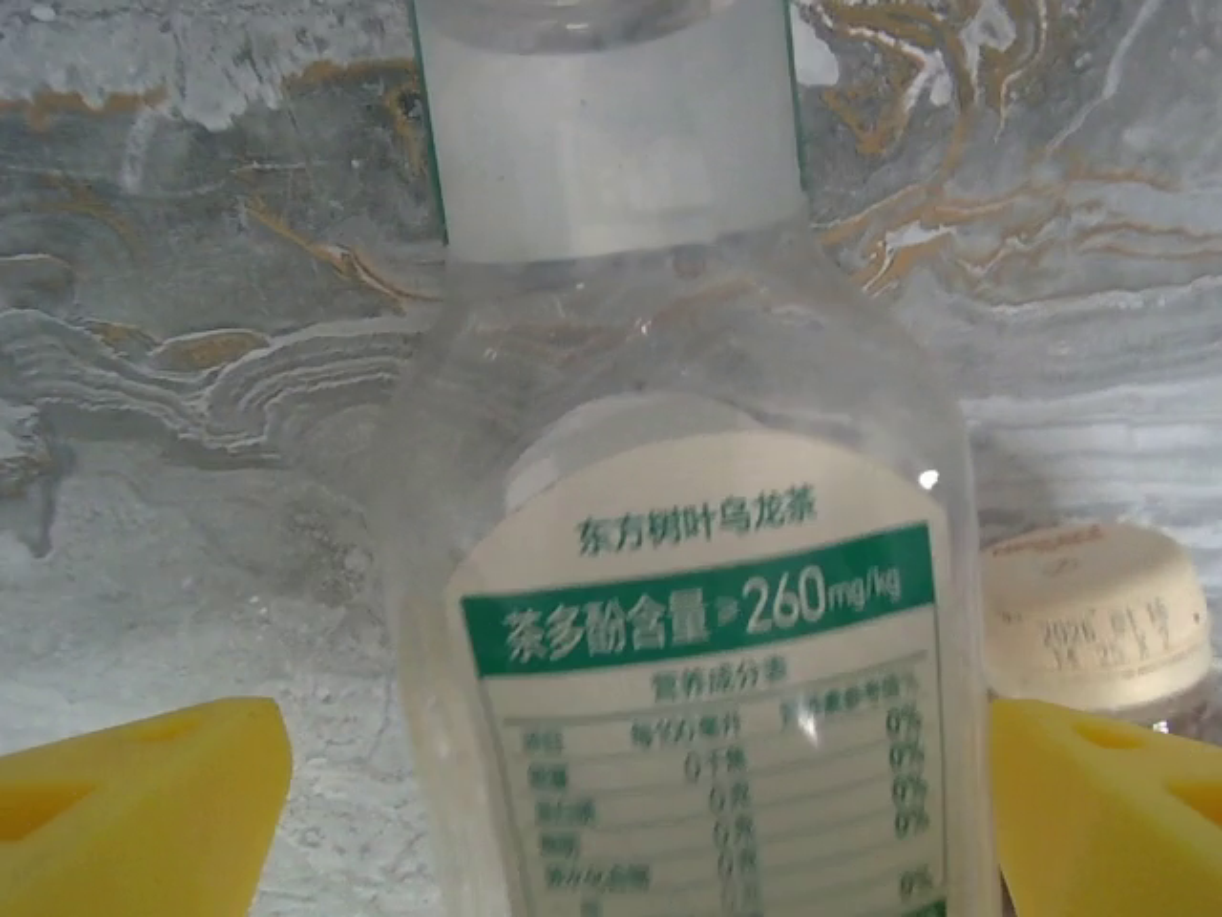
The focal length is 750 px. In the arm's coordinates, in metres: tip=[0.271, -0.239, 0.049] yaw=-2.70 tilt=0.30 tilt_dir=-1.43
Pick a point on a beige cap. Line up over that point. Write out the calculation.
Beige cap: at (1098, 612)
Where the gripper would land: (630, 741)
Error right in the picture ≈ 0.065 m
Error up in the picture ≈ 0.013 m
Picture right, in the arm's axes = (cos(yaw), sin(yaw)) = (cos(-2.70), sin(-2.70)) = (-0.904, -0.427)
Picture up, in the arm's axes = (-sin(yaw), cos(yaw)) = (0.427, -0.904)
Move = error right · picture right + error up · picture up = 0.065 · (-0.904, -0.427) + 0.013 · (0.427, -0.904) = (-0.053, -0.040) m
Goal = tip + move = (0.271, -0.239) + (-0.053, -0.040) = (0.218, -0.279) m
Distance to move = √((-0.053)² + (-0.040)²) = 0.066 m
Already lined up (within 0.02 m)? 0.066 ≥ 0.02, so no
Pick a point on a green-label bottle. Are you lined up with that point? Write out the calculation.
Green-label bottle: at (688, 478)
Where the gripper would land: (630, 741)
Error right in the picture ≈ 0.002 m
Error up in the picture ≈ 0.039 m
Picture right, in the arm's axes = (cos(yaw), sin(yaw)) = (cos(-2.70), sin(-2.70)) = (-0.904, -0.427)
Picture up, in the arm's axes = (-sin(yaw), cos(yaw)) = (0.427, -0.904)
Move = error right · picture right + error up · picture up = 0.002 · (-0.904, -0.427) + 0.039 · (0.427, -0.904) = (0.015, -0.036) m
Goal = tip + move = (0.271, -0.239) + (0.015, -0.036) = (0.286, -0.275) m
Distance to move = √(0.015² + (-0.036)²) = 0.039 m
Lined up (within 0.02 m)? 0.039 ≥ 0.02, so no
